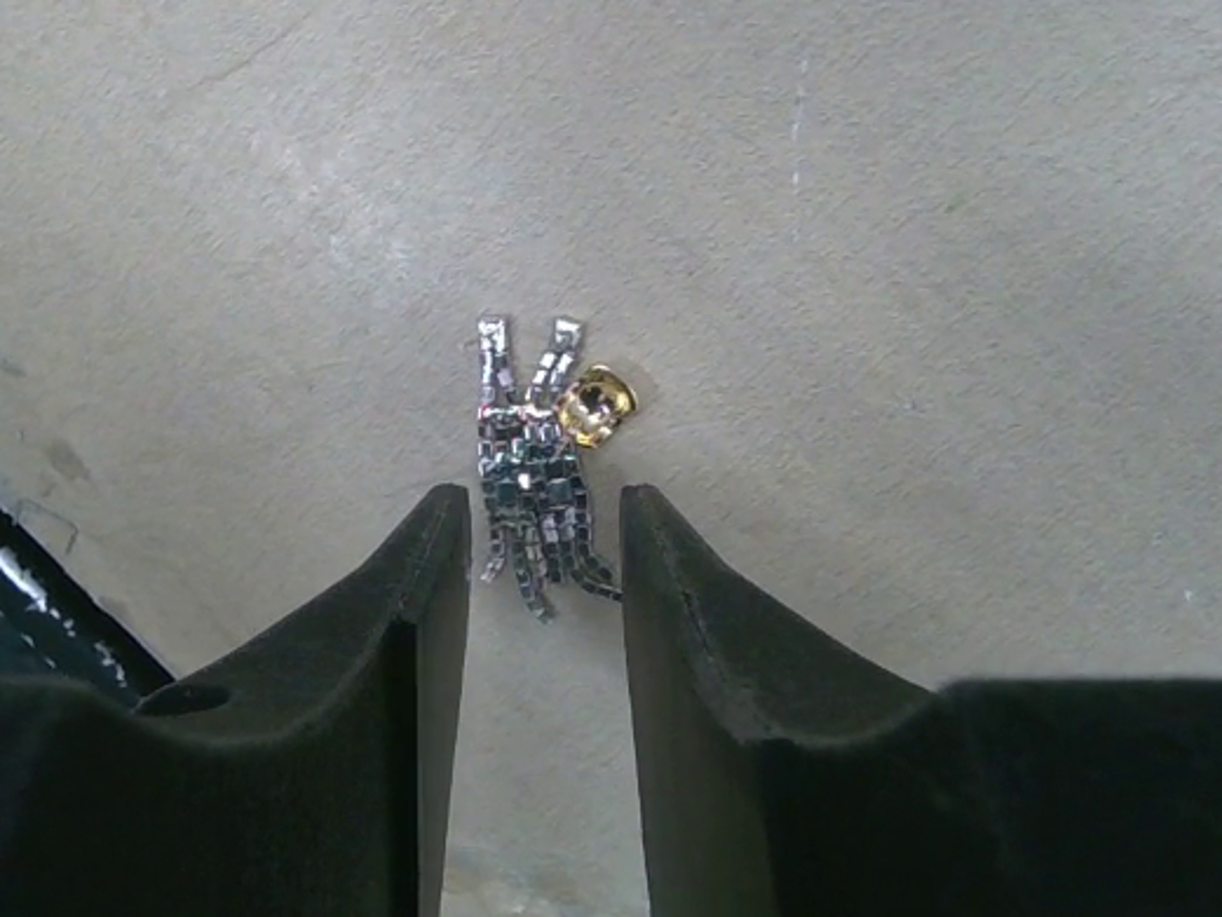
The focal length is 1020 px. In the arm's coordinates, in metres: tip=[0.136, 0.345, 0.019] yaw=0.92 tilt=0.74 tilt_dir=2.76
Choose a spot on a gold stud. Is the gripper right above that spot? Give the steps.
Gold stud: at (599, 402)
Spot straight below the gripper: (558, 487)
Error right in the picture ≈ 0.006 m
Error up in the picture ≈ 0.013 m
Picture right, in the arm's axes = (cos(yaw), sin(yaw)) = (cos(0.92), sin(0.92)) = (0.606, 0.796)
Picture up, in the arm's axes = (-sin(yaw), cos(yaw)) = (-0.796, 0.606)
Move = error right × picture right + error up × picture up = 0.006 × (0.606, 0.796) + 0.013 × (-0.796, 0.606) = (-0.007, 0.013) m
New position = tip + move = (0.136, 0.345) + (-0.007, 0.013) = (0.129, 0.358) m
Length of the move = √((-0.007)² + 0.013²) = 0.015 m
Lined up (within 0.02 m)? 0.015 < 0.02, so yes
